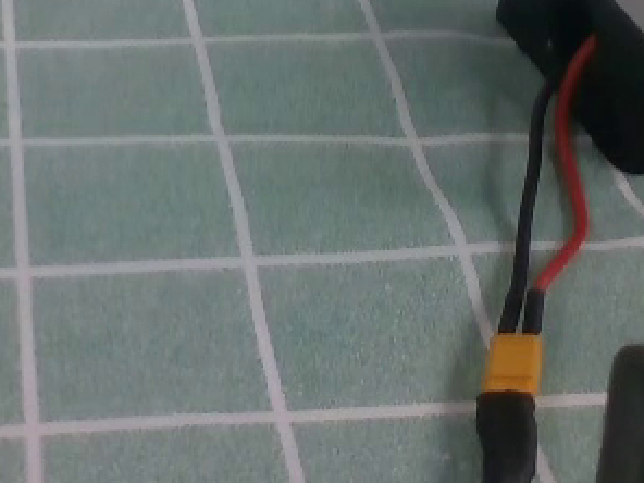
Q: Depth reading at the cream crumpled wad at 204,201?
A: I can't find the cream crumpled wad in this picture.
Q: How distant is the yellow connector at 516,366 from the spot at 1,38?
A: 15.3 centimetres
